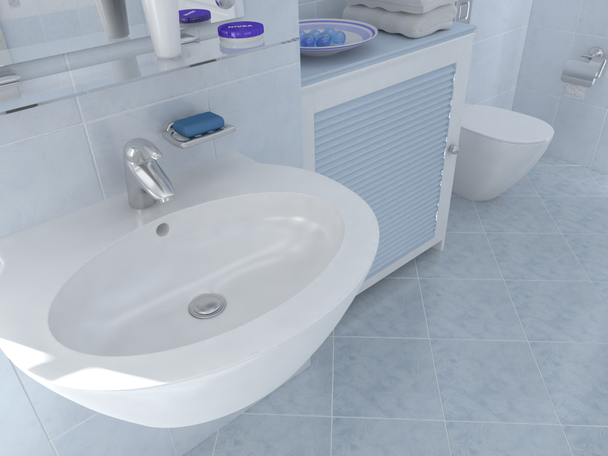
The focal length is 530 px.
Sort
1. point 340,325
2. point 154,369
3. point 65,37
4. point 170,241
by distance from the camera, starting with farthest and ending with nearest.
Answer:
point 340,325, point 170,241, point 65,37, point 154,369

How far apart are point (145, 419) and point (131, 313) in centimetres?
22

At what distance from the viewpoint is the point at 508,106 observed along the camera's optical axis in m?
3.01

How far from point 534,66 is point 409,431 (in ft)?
7.18

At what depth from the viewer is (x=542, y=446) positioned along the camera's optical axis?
148 cm

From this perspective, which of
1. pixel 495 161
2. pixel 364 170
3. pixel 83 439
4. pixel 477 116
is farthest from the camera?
pixel 477 116

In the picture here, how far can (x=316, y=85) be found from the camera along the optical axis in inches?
54.6

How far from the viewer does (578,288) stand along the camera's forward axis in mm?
2029

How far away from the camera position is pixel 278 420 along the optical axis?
157cm

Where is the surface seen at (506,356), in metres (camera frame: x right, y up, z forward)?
(0.67, -0.43, 1.75)

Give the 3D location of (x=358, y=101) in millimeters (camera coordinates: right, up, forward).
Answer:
(160, 370, 1538)

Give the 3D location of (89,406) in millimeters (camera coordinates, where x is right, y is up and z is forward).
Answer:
(-283, -236, 696)

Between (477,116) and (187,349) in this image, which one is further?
(477,116)

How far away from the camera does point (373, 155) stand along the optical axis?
168 centimetres

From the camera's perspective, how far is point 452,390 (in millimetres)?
1646

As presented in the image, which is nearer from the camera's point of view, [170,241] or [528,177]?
[170,241]

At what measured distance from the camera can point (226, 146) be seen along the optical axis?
115cm

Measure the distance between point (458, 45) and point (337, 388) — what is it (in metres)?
1.19

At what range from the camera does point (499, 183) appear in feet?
7.98

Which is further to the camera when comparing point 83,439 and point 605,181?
point 605,181

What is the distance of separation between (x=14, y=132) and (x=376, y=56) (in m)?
0.99

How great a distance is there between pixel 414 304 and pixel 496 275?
0.39m

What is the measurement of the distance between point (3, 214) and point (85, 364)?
383 mm
